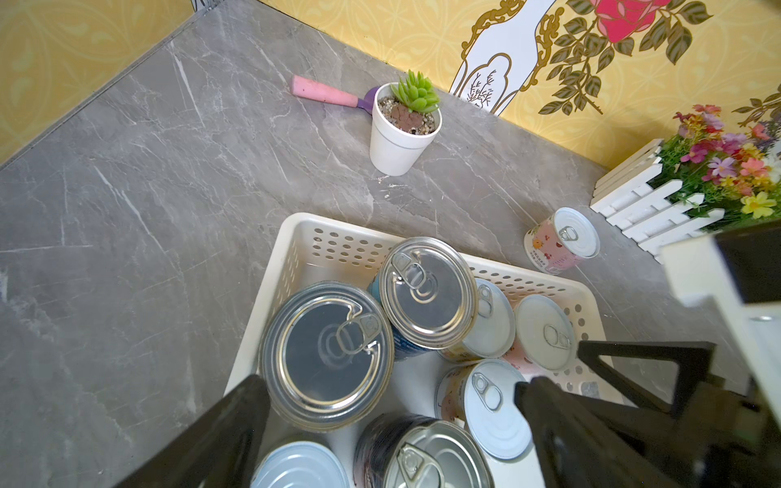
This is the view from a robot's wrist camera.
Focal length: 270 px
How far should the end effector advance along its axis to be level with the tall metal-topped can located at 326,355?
2.5 in
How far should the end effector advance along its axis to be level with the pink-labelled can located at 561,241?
10.3 in
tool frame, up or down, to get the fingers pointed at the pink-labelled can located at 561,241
Down
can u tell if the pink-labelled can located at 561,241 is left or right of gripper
Right
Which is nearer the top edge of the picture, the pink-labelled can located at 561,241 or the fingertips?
The pink-labelled can located at 561,241
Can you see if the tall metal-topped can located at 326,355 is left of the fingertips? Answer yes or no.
Yes
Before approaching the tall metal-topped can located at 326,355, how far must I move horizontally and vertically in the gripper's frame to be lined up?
Left by 1.7 in, down by 2.3 in
